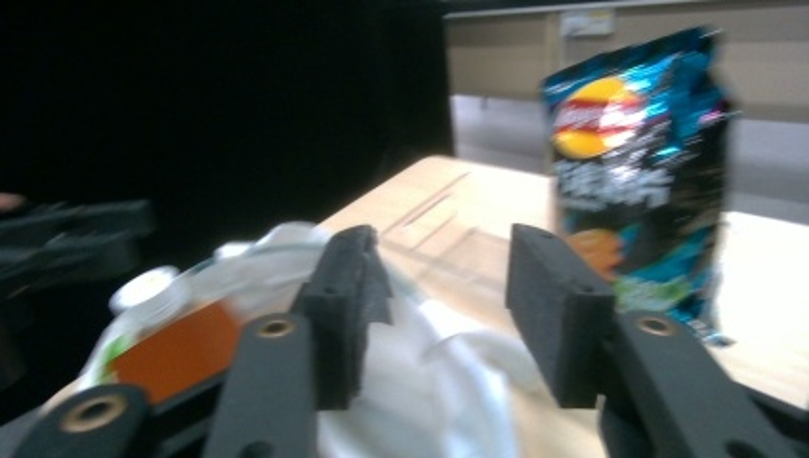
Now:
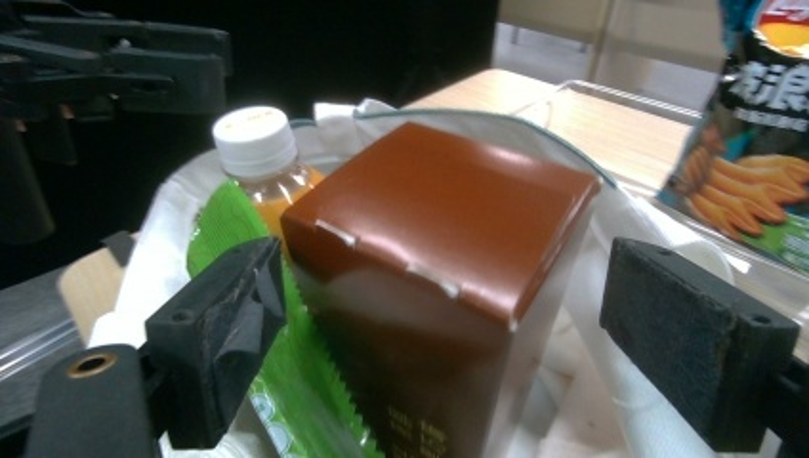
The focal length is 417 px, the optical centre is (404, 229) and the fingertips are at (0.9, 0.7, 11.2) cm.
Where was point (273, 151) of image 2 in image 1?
[163, 304]
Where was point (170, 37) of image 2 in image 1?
[100, 217]
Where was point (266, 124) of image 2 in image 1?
[157, 285]
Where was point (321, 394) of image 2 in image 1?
out of view
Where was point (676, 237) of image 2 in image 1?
[448, 331]
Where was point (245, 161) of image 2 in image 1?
[141, 317]
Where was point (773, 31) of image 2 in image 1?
[562, 139]
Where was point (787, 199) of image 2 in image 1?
[607, 264]
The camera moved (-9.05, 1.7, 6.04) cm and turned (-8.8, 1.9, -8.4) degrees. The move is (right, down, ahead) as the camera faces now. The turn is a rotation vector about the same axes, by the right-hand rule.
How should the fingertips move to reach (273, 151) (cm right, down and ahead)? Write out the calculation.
Same point in image 1: (163, 304)
Lens distortion: small
With the camera's turn undone = (163, 304) rotated by (8.8, -1.9, 8.4) degrees = (143, 203)
Disparity in x = 143 - 273 = -130 px
Pixels from centre = 143 - 404 = -261 px
Depth = (focal length * move right - pixels from centre * move ahead) / disparity = (417 * (-9.05) - (-261) * 6.04) / (-130) = (-3773.85 - (-1576.44)) / (-130) = -2197.41 / (-130) = 16.9 cm
Right of the camera = (x - centre x) * depth / focal length = (273 - 404) * 16.9 / 417 = -5.3 cm
Down from the camera = (y - centre y) * depth / focal length = (151 - 229) * 16.9 / 417 = -3.2 cm
Offset = (right, down, depth) - fingertips = (-5.3, -3.2, 16.9) - (0.9, 0.7, 11.2) = (-6.2, -3.9, 5.7) cm
Between the fingers? no
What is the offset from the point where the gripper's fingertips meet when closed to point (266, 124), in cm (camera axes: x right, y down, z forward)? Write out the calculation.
Same point in image 1: (157, 285)
Lens distortion: small
With the camera's turn undone = (157, 285) rotated by (8.8, -1.9, 8.4) degrees = (138, 183)
Disparity in x = 138 - 266 = -128 px
Pixels from centre = 138 - 404 = -266 px
Depth = (focal length * move right - pixels from centre * move ahead) / disparity = (417 * (-9.05) - (-266) * 6.04) / (-128) = (-3773.85 - (-1606.64)) / (-128) = -2167.21 / (-128) = 16.9 cm
Right of the camera = (x - centre x) * depth / focal length = (266 - 404) * 16.9 / 417 = -5.6 cm
Down from the camera = (y - centre y) * depth / focal length = (124 - 229) * 16.9 / 417 = -4.3 cm
Offset = (right, down, depth) - fingertips = (-5.6, -4.3, 16.9) - (0.9, 0.7, 11.2) = (-6.5, -5.0, 5.7) cm
Between the fingers? no
